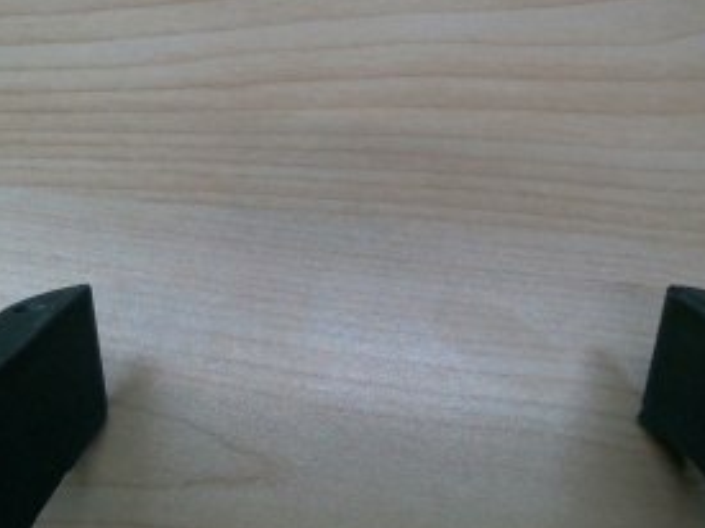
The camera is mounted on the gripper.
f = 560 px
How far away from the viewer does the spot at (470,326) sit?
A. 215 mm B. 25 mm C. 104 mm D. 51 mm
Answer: C
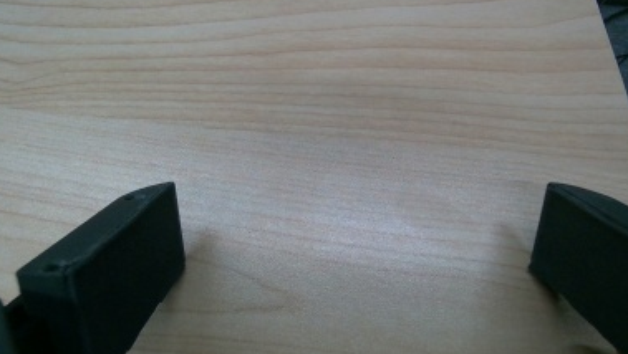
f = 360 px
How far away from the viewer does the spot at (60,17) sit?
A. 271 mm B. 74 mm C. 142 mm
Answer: C
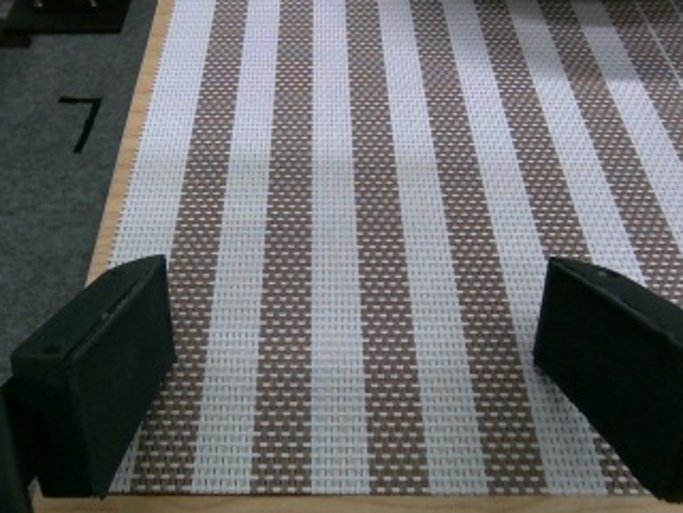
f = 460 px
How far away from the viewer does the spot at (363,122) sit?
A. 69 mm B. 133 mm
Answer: B
